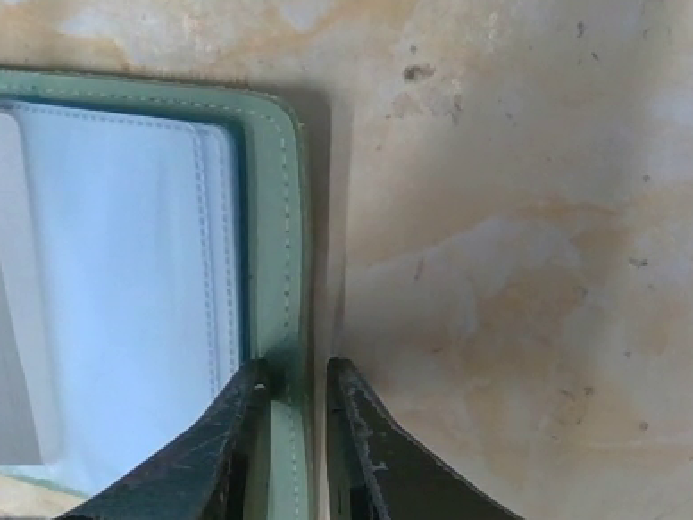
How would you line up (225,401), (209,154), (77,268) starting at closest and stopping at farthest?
1. (225,401)
2. (209,154)
3. (77,268)

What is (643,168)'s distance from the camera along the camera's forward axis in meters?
0.12

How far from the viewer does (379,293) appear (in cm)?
14.2

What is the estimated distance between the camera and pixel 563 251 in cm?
12.8

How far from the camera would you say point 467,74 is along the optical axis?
0.12 m

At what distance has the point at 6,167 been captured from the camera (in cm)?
15.5

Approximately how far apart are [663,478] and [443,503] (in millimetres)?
71

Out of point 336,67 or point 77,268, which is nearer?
point 336,67

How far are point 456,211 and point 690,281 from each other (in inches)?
1.51

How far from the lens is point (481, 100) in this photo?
124 millimetres

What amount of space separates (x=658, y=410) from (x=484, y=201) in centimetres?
4.6

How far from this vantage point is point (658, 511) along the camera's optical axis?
0.453 feet

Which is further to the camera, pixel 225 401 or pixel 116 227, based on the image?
pixel 116 227

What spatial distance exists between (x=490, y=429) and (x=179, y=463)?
7.0cm

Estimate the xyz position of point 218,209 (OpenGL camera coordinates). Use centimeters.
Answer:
(-2.4, 0.9, -14.1)

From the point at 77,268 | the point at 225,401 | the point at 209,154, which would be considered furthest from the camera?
the point at 77,268

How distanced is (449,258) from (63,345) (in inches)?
3.50

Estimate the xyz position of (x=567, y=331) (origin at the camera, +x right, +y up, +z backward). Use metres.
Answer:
(0.037, -0.012, -0.132)

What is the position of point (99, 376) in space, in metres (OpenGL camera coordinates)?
(-0.054, -0.025, -0.167)

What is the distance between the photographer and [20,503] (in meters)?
0.20

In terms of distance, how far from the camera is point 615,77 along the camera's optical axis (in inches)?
4.57
